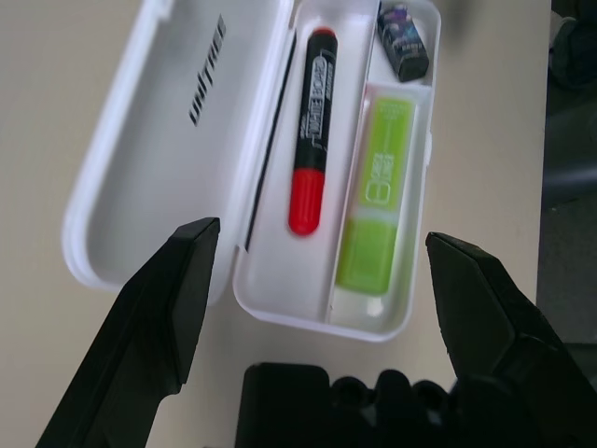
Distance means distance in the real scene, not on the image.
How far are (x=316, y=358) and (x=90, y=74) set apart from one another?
0.233 m

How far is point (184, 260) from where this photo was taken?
94mm

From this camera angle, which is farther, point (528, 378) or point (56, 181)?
point (56, 181)

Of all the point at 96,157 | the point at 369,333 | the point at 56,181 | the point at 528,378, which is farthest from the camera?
the point at 56,181

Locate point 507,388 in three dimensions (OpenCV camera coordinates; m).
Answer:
(0.035, 0.027, 0.061)

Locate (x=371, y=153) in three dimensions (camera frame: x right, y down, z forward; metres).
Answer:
(0.039, -0.038, 0.195)

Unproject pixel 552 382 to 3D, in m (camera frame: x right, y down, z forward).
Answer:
(0.048, 0.029, 0.069)

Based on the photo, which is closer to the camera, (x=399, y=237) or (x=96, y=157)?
(x=96, y=157)

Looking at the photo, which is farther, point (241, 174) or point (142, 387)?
point (241, 174)

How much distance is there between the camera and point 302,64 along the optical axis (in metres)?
0.223

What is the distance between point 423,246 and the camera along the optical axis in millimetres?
192

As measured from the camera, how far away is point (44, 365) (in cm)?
19.1

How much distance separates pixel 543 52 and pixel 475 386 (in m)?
0.232

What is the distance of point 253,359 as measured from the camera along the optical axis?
182 mm

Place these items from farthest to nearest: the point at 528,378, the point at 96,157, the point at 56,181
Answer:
the point at 56,181
the point at 96,157
the point at 528,378

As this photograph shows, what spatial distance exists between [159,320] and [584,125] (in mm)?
426

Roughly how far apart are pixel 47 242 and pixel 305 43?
0.637 ft

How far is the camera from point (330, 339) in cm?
18.1

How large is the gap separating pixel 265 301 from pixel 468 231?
4.36 inches

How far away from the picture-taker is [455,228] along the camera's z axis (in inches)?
7.55

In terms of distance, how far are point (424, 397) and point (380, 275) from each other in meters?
0.117

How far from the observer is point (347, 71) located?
0.729ft

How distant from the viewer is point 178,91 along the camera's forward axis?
5.81 inches
